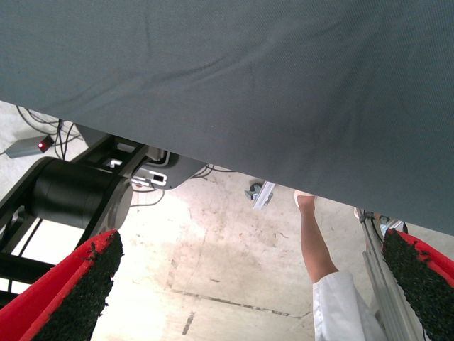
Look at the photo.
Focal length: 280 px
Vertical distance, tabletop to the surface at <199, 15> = 0.0 centimeters
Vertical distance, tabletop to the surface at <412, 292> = 15.4 centimeters
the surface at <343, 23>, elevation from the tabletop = 0.0 centimeters
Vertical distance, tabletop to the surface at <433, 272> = 15.4 centimeters
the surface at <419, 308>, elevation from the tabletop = 15.8 centimeters
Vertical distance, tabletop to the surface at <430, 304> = 16.0 centimeters
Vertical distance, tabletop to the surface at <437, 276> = 15.5 centimeters
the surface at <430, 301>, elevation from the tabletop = 16.0 centimeters
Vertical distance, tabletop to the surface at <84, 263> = 16.0 centimeters
